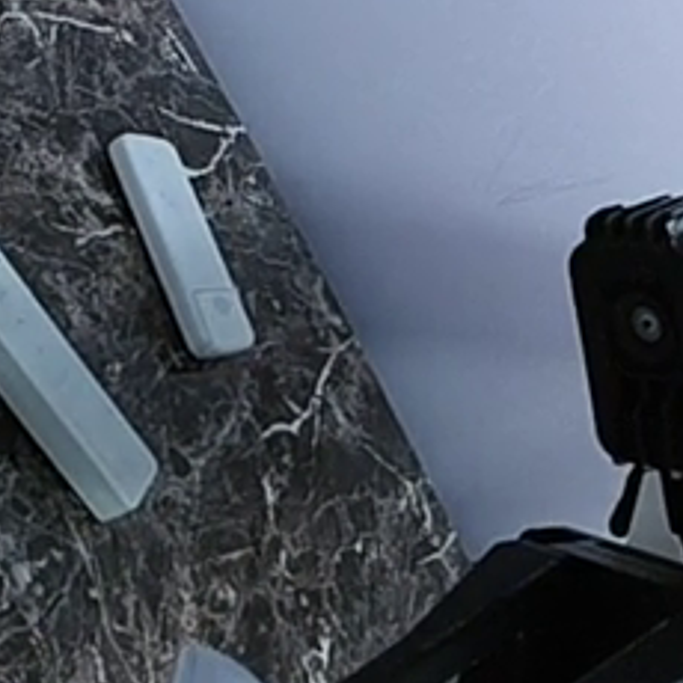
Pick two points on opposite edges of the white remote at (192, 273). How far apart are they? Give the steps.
True size ≈ 13.5 cm
Endpoints: (133, 134), (228, 355)
Apparent size = √((228 − 133)² + (355 − 134)²) = 241 px
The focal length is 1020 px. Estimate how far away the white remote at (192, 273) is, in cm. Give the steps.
Distance from the camera = focal length × true size ÷ apparent size = 1020 × 13.5 ÷ 241 = 57.1 cm
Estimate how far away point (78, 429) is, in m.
0.409
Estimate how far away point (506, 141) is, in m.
0.728
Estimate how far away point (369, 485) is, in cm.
67.0
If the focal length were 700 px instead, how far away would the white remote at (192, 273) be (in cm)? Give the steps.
Distance from the camera = focal length × true size ÷ apparent size = 700 × 13.5 ÷ 241 = 39.2 cm
